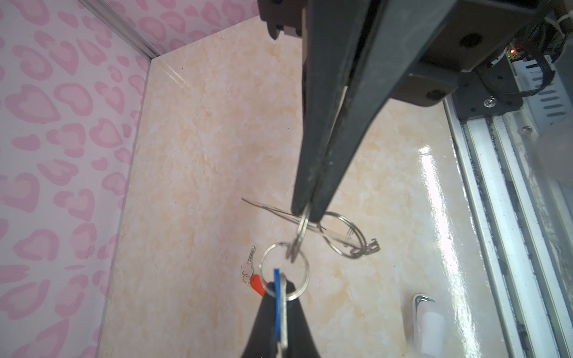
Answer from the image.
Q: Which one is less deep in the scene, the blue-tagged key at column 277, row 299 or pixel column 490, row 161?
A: The blue-tagged key at column 277, row 299.
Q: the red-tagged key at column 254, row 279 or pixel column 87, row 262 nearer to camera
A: The red-tagged key at column 254, row 279 is closer.
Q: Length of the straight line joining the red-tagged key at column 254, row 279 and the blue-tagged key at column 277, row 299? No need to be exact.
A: My estimate is 0.30 meters.
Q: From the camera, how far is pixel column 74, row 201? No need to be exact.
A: It's about 0.45 meters away.
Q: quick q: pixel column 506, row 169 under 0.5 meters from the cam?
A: yes
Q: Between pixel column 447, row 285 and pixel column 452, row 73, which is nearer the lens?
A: Closer: pixel column 452, row 73
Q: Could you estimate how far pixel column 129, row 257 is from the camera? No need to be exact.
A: Approximately 0.47 meters.
